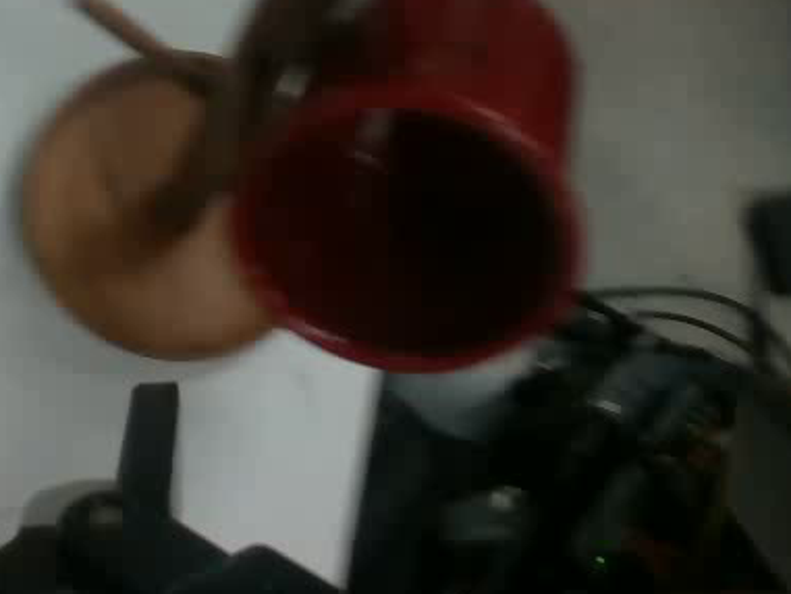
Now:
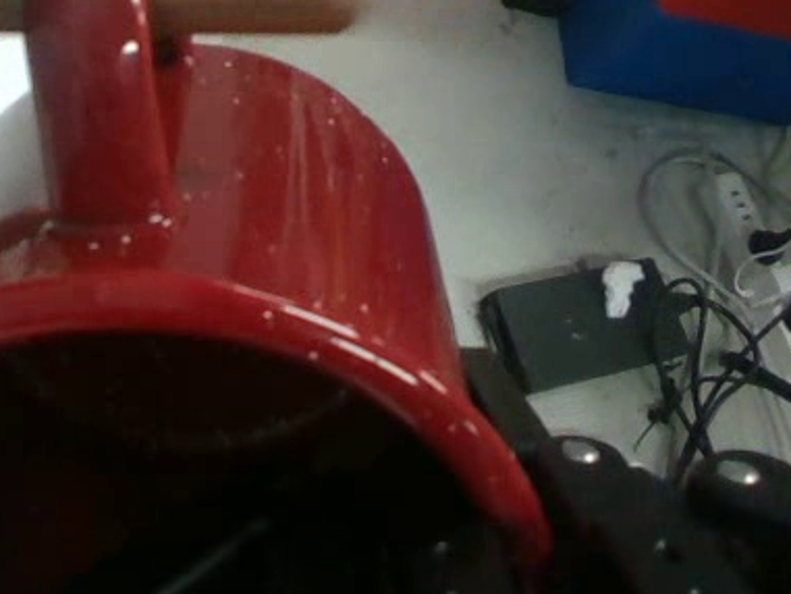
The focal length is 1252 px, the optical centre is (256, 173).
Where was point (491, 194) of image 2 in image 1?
[775, 112]
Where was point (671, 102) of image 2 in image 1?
out of view
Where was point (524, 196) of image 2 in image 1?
out of view
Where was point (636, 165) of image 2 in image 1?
out of view
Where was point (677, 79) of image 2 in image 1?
out of view
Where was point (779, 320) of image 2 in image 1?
out of view
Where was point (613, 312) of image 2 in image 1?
out of view
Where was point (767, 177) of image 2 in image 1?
out of view
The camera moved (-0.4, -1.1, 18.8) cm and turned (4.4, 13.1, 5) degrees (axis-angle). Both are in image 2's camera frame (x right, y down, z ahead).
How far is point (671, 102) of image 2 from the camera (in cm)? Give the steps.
In image 1: out of view, so can't triangulate
Estimated depth ≈ 138.5 cm
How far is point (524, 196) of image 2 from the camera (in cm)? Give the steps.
In image 1: out of view, so can't triangulate
Estimated depth ≈ 125.9 cm
